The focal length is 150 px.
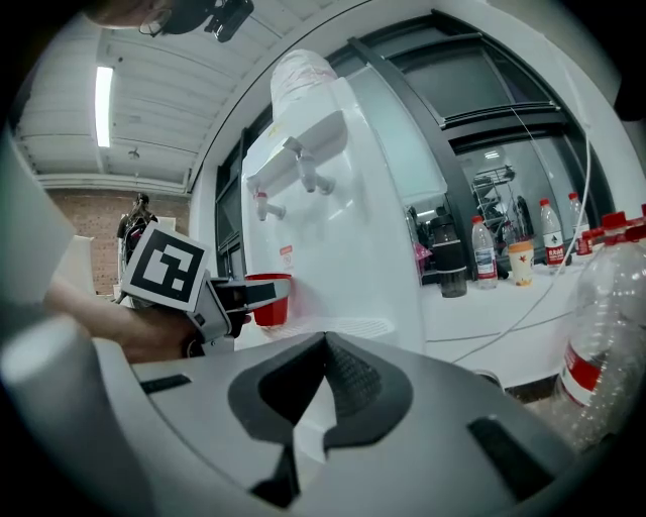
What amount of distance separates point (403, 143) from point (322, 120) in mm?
783

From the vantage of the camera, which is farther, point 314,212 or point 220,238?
point 220,238

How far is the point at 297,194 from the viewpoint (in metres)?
0.254

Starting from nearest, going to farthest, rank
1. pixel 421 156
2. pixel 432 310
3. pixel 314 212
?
pixel 314 212, pixel 432 310, pixel 421 156

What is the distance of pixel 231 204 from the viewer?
189.1 cm

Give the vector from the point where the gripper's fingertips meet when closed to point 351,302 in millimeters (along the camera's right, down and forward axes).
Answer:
(42, 6, 89)

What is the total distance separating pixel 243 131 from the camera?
1.594 m

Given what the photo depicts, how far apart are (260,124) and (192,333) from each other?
98.73 inches

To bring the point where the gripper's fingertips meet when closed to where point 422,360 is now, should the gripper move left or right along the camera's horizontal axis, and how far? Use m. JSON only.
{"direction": "right", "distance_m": 0.056}

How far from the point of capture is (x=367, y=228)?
0.182m

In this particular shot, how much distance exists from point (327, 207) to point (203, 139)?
2.980 m

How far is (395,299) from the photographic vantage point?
14.0 centimetres

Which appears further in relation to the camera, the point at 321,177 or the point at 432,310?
the point at 432,310

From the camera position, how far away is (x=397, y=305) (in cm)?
13.8

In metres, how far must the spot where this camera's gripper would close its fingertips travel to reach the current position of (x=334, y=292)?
0.106

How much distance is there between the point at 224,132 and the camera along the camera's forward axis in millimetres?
1598

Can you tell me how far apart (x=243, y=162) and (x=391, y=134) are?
0.844 metres

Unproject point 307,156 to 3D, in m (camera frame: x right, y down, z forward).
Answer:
(-0.023, -0.132, 0.176)

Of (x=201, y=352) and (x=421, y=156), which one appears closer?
(x=201, y=352)

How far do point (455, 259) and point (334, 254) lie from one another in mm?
404

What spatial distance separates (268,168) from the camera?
0.850 ft

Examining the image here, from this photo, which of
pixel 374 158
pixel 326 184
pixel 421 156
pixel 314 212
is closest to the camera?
pixel 374 158

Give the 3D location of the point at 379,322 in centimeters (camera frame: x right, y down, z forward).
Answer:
(6.2, 7.6, 16.3)

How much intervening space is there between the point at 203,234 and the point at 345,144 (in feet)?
8.290

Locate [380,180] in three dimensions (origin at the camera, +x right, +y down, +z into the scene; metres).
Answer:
(0.057, -0.081, 0.145)

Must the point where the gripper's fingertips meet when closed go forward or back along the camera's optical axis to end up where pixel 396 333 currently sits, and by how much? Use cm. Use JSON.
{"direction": "forward", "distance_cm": 3.1}

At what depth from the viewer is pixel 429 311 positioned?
15.68 inches
